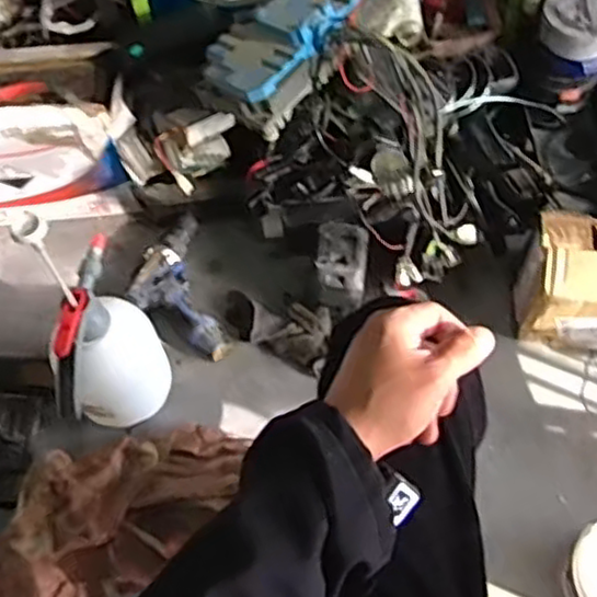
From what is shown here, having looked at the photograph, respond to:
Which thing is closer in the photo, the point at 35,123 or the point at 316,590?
the point at 316,590

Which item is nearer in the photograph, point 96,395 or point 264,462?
point 264,462

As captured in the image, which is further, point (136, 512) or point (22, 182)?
point (22, 182)

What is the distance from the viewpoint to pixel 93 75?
1124 mm

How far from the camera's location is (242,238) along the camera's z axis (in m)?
1.210

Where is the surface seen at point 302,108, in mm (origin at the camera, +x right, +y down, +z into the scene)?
(6, -267, 1034)

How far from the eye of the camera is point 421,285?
1100 mm

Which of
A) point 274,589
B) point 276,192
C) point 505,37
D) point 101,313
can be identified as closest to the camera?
point 274,589

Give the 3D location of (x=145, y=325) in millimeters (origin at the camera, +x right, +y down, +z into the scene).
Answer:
(-210, 35, 1049)

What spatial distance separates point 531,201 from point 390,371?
749 mm

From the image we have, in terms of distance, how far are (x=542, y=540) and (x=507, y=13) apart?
87.9cm

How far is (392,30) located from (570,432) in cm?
71.0

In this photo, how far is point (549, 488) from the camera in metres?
1.051

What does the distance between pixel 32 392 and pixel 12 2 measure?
1.945ft

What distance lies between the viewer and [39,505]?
997mm

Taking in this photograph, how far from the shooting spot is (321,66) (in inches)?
39.40

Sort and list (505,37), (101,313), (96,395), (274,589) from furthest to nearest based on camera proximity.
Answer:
1. (505,37)
2. (96,395)
3. (101,313)
4. (274,589)

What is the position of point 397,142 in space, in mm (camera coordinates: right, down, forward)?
(147, -232, 1095)

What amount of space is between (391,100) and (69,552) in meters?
0.740

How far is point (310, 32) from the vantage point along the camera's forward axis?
38.32 inches

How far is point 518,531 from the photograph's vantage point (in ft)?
3.402

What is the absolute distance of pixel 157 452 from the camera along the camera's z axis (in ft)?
3.466

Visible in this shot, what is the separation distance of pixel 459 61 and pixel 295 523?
0.927 m
